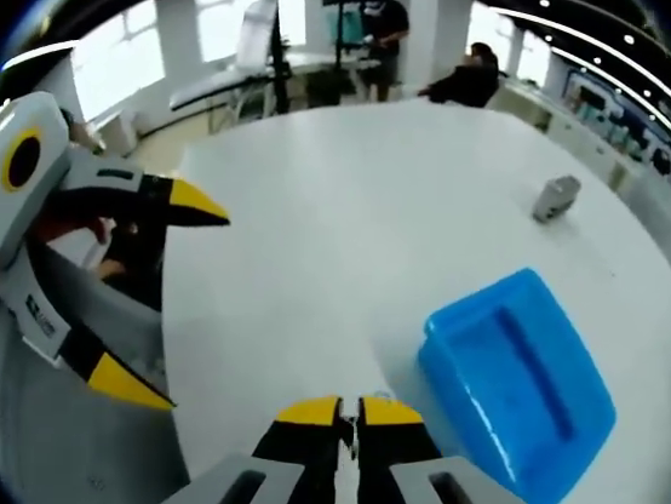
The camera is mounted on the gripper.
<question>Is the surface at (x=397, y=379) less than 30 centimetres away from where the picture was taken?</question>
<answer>yep</answer>
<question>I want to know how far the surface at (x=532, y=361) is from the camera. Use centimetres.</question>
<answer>16.3 centimetres</answer>
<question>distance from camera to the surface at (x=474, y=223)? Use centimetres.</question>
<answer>29.0 centimetres</answer>
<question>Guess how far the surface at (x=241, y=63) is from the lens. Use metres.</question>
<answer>0.619 metres</answer>
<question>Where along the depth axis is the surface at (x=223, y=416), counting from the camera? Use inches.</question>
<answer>6.0 inches</answer>
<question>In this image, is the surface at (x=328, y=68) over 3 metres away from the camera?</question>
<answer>nope</answer>
